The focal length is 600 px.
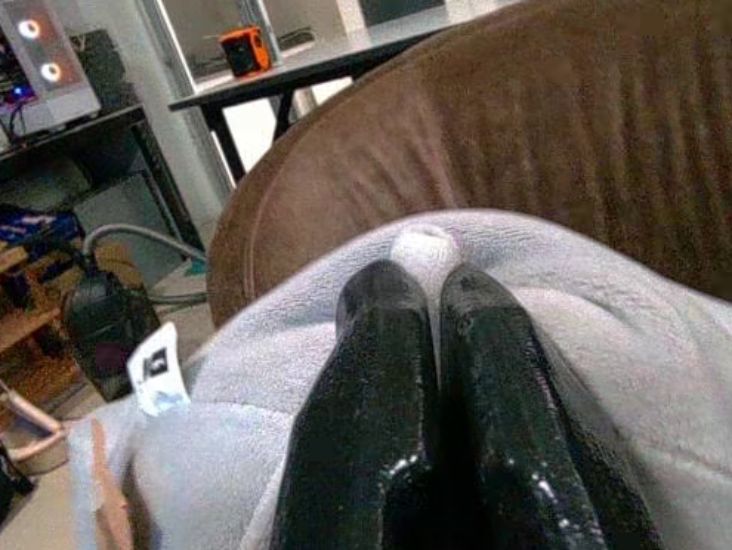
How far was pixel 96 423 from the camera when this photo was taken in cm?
14.3

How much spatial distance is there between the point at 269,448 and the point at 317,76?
0.927m

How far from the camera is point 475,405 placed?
0.065 meters

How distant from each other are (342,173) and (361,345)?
61.2 centimetres

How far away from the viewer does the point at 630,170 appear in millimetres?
604

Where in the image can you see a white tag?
[160, 367]

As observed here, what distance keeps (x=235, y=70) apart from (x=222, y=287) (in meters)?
0.631

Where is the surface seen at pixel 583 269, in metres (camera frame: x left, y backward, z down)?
(-0.040, -0.109, -0.001)

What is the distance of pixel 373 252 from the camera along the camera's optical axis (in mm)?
112

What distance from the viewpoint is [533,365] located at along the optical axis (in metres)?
0.067

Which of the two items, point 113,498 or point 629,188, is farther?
point 629,188

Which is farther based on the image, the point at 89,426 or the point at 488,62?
the point at 488,62

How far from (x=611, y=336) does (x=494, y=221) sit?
0.117ft

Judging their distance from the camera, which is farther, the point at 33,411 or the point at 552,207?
the point at 33,411

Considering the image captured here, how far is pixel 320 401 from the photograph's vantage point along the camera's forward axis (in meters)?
0.066

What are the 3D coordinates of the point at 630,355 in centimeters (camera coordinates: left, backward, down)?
(-4.1, -9.1, 1.2)

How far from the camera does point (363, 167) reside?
0.675 m

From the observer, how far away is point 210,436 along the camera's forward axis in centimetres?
11.9
